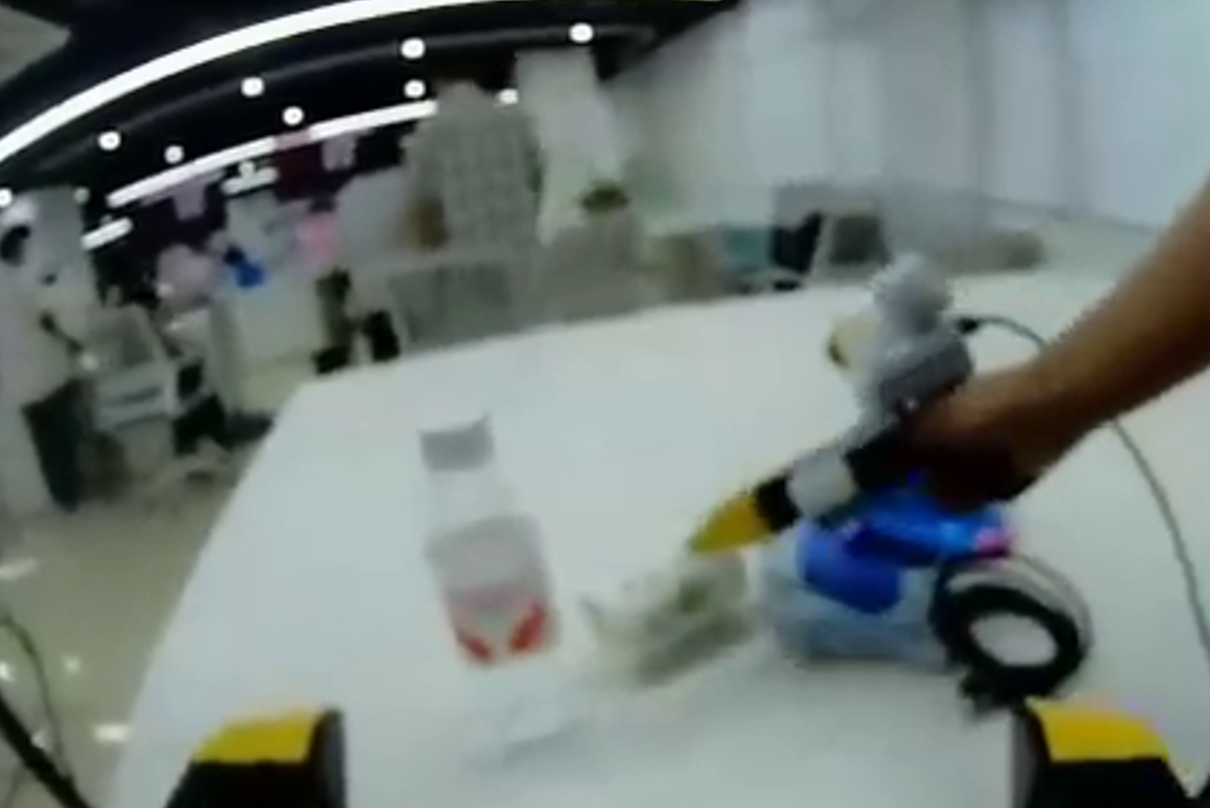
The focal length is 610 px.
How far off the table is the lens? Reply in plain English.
The camera is at 261 mm.
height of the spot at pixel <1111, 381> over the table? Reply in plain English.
It's 171 mm up.
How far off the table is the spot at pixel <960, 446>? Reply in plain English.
Its height is 129 mm.
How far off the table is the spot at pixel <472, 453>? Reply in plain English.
It's 164 mm up.
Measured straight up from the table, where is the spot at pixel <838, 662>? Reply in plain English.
Its height is 0 mm.
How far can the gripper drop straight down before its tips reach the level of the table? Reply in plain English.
The drop is 161 mm.
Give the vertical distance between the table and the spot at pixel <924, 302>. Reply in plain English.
It's 198 mm up.
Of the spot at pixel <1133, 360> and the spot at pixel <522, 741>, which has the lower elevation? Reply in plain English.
It's the spot at pixel <522, 741>.
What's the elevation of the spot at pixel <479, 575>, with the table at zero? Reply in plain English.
Its height is 113 mm.
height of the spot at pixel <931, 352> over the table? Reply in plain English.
It's 174 mm up.
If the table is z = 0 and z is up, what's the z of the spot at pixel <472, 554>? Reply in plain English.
It's 123 mm up.
